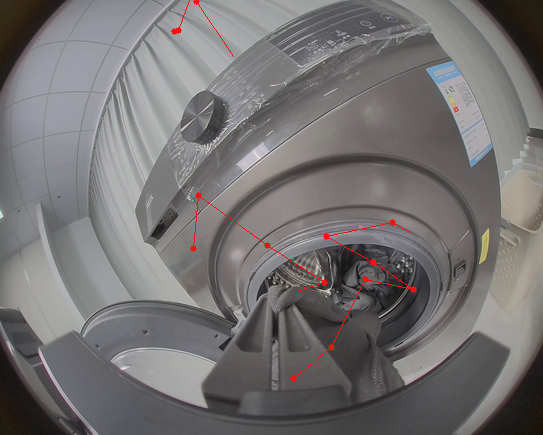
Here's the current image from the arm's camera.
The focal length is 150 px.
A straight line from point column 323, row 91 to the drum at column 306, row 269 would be 539 mm long.
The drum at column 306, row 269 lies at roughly 533 mm from the camera.
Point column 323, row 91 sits 99 mm from the camera.
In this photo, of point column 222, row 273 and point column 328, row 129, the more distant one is point column 222, row 273.
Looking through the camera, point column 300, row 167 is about 134 mm away.
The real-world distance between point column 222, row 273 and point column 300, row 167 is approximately 203 mm.
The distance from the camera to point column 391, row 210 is 128 mm.
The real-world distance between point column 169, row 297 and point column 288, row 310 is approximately 2057 mm.
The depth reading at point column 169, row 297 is 1415 mm.
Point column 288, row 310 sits 73 mm from the camera.
